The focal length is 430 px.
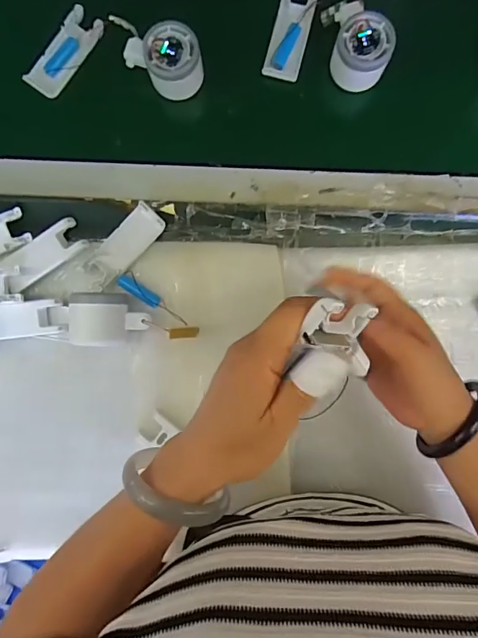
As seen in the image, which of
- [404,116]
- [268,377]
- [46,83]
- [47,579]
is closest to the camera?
[268,377]

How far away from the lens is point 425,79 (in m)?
0.55

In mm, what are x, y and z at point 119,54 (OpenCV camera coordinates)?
(-134, -297, 487)

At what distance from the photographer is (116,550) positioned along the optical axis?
27.7cm

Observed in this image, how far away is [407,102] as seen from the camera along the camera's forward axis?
553 mm

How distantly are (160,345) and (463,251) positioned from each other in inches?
13.74

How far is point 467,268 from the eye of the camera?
47.7cm

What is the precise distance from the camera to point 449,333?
19.08 inches

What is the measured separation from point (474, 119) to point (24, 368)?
2.050 ft

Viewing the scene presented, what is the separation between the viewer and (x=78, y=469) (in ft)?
1.68

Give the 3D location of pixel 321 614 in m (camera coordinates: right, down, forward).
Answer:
(0.044, 0.156, 0.230)

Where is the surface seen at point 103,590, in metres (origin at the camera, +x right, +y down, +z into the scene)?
(-0.085, 0.170, 0.272)

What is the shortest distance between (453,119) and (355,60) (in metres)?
0.18

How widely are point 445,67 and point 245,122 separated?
255mm

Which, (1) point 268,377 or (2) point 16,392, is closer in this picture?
(1) point 268,377

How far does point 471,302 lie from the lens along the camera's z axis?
0.48 meters

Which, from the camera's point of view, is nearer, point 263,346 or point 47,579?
point 263,346

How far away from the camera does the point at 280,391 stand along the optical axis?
0.792ft

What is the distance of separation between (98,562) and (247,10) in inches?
23.13

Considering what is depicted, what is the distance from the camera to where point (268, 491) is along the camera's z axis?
47.2 cm

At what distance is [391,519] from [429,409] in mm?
81

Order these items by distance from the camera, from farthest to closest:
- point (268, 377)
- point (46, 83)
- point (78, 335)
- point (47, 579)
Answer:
point (46, 83)
point (78, 335)
point (47, 579)
point (268, 377)

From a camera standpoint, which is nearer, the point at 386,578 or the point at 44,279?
the point at 386,578
